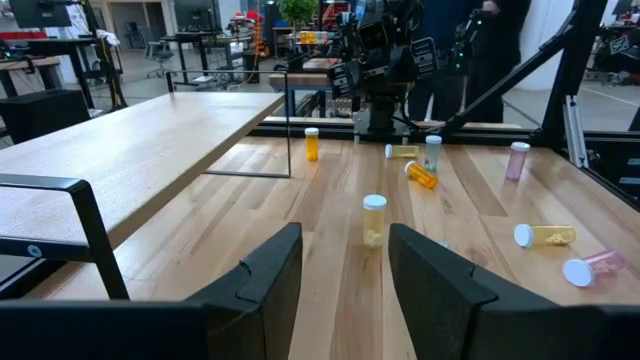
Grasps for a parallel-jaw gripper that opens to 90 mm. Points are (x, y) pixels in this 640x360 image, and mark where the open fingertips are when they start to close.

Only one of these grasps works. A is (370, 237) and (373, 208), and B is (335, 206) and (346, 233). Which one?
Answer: A

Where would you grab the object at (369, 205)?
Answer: [[355, 220], [392, 223]]

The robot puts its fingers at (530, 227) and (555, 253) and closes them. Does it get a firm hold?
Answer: Yes

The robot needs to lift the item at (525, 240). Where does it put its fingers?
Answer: [[509, 239], [582, 239]]

